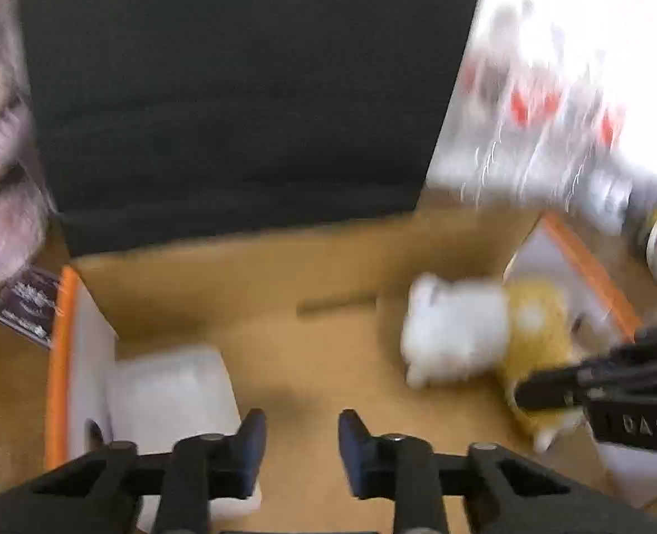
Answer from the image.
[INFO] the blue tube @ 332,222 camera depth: not in frame
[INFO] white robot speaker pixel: not in view
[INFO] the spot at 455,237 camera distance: 0.27 m
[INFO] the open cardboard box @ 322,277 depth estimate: 0.26 m
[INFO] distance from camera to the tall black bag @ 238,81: 0.21 m
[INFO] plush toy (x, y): 462,332
